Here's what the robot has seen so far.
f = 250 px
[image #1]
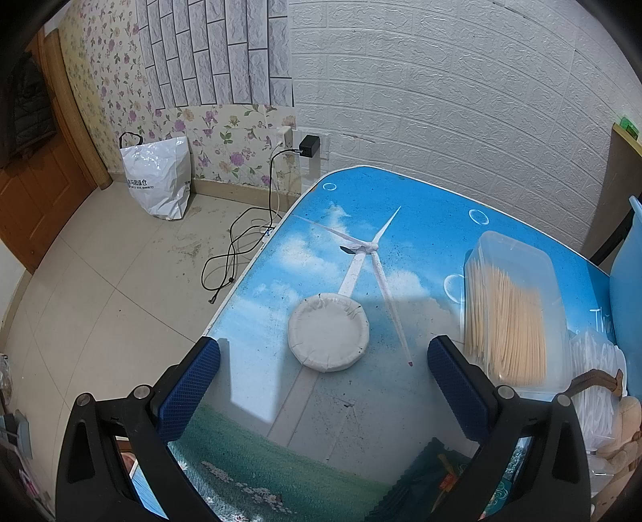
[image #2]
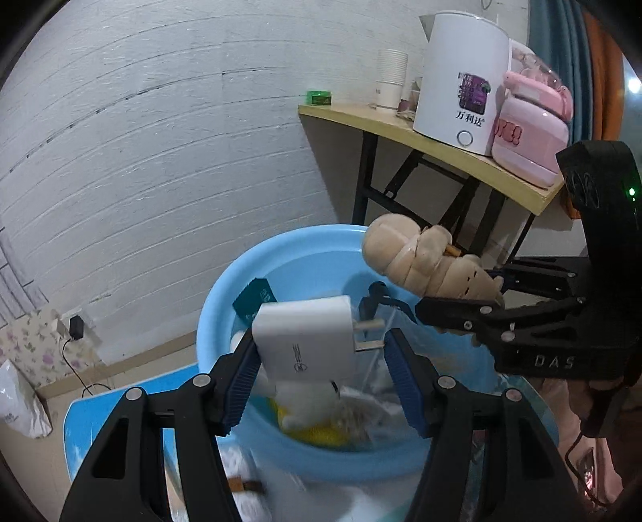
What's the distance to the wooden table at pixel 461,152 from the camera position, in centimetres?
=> 26.0 cm from the camera.
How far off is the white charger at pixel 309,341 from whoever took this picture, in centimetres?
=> Approximately 10.6 cm.
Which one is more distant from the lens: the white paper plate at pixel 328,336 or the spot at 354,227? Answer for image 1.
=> The spot at 354,227 is further.
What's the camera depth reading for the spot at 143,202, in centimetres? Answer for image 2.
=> It's 46.3 cm away.
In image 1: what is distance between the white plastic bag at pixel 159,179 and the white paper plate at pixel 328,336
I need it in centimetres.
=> Just about 103.6 cm.
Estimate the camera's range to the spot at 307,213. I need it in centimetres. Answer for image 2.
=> 78.4 cm or so.
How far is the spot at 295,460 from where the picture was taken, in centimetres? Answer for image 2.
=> Looks like 10.6 cm.
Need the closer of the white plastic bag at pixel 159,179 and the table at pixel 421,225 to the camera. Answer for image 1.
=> Should be the table.
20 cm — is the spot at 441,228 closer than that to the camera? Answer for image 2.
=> yes
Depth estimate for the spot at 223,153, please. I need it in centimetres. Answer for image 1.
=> The camera is 80.9 cm from the spot at 223,153.
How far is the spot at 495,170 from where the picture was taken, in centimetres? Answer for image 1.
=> Estimated at 50.6 cm.
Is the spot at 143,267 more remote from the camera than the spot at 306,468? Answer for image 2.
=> yes
